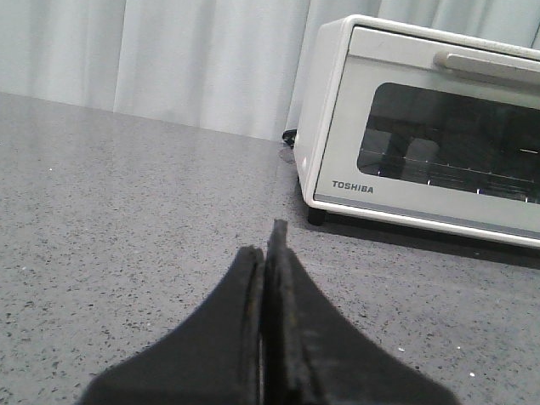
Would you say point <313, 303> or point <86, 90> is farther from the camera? Point <86, 90>
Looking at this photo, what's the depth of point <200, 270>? 319 mm
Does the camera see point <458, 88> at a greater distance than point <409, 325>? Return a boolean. True
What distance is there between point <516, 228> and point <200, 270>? 311 mm
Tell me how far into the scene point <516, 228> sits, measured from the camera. 415 mm
